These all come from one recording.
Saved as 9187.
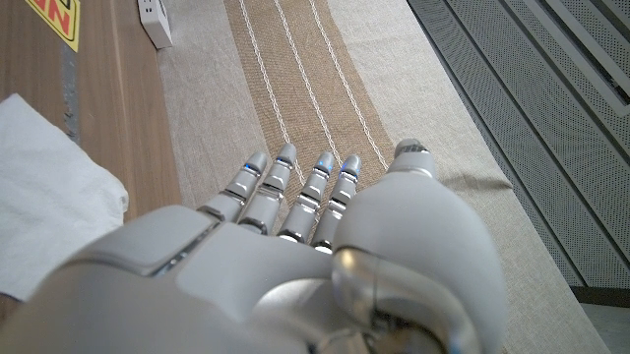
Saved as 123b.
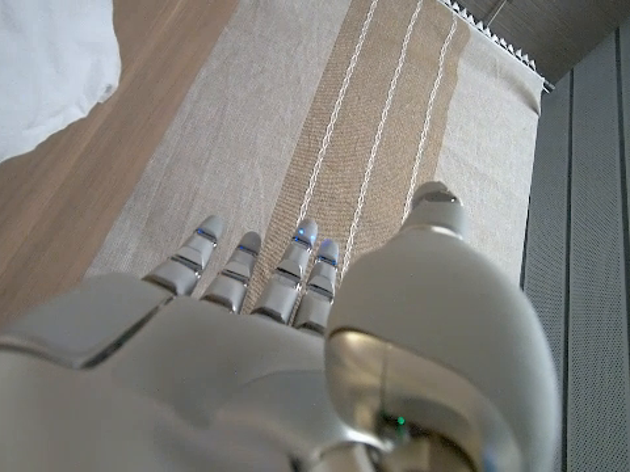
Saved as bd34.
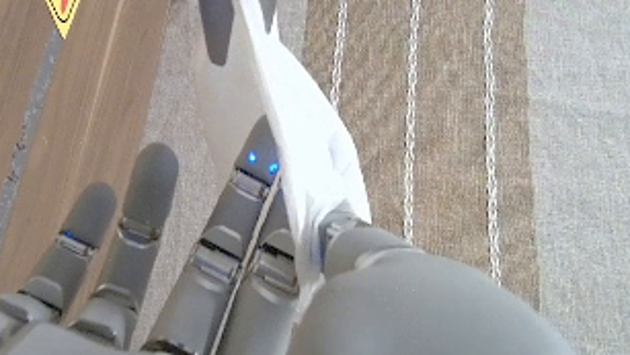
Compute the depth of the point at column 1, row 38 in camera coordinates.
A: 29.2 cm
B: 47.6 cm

A

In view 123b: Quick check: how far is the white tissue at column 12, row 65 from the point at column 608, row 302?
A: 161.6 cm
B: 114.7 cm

A

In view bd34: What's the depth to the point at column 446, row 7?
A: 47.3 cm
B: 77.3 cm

B

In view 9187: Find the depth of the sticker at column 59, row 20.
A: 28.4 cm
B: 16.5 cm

A

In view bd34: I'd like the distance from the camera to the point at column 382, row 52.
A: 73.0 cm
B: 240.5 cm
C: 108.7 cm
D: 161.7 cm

A

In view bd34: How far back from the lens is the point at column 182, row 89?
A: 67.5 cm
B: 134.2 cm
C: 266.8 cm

A

